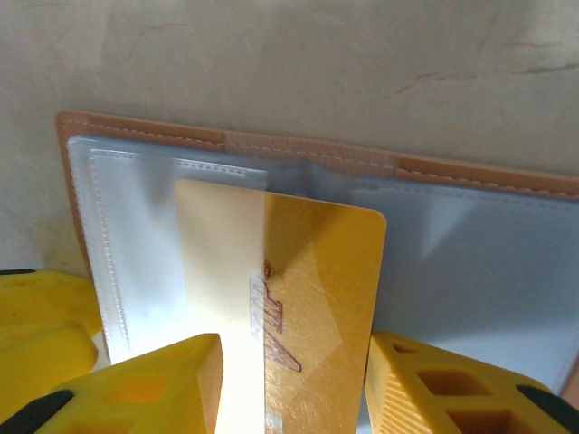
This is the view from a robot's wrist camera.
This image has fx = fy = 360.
Question: depth from camera for point (397, 382)
[centimetres] Tell me briefly.
Answer: The estimated depth of point (397, 382) from the camera is 6.5 cm.

Question: Taking depth into account, what's the distance between point (397, 382) and the orange-yellow credit card located at (317, 271)? [centimetres] Tell me briefly.
Answer: The estimated distance from the orange-yellow credit card located at (317, 271) to point (397, 382) is 3.0 cm.

Question: I want to know how far the orange-yellow credit card located at (317, 271) is from the camera. [centimetres] Tell me briefly.
Answer: Looking through the camera, the orange-yellow credit card located at (317, 271) is about 8.6 cm away.

